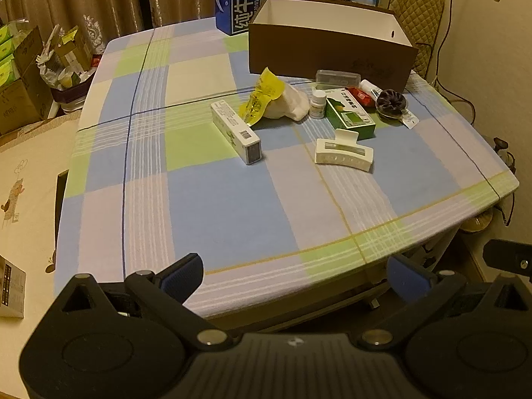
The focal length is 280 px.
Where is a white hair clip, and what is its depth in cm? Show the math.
Position in the image: (344, 154)
Edge pixels: (315, 144), (373, 153)
Span in the image = √((373 - 315)² + (153 - 144)²) = 59 px
Real span ≈ 8.8 cm
Distance = focal length × real span / span in the image = 280 × 8.8 / 59 = 41.8 cm
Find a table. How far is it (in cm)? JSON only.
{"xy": [234, 220], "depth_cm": 35.2}
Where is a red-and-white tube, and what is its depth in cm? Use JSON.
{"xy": [372, 88], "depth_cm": 52.8}
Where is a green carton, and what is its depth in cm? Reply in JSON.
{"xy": [350, 118], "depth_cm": 45.1}
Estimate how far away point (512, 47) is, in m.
0.667
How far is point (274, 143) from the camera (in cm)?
44.5
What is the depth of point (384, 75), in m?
0.540
